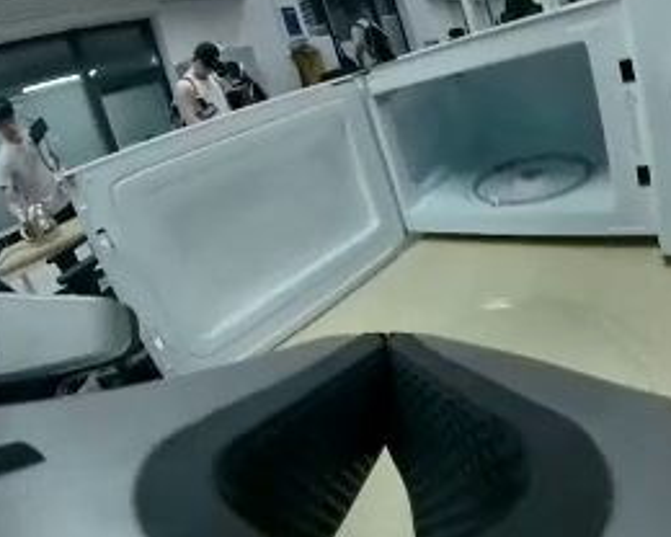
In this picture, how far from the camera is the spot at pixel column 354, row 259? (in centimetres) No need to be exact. about 52cm
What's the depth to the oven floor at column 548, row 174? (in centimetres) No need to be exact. about 50cm
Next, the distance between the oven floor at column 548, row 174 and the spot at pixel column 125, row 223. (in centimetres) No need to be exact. about 53cm
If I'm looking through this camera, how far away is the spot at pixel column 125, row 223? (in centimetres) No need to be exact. about 35cm
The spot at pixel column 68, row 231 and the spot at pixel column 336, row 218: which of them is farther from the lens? the spot at pixel column 68, row 231
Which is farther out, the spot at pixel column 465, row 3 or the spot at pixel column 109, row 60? the spot at pixel column 109, row 60
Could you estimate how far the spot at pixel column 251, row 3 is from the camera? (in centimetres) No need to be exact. about 399cm
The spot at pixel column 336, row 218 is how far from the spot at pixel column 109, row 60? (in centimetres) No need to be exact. about 432cm
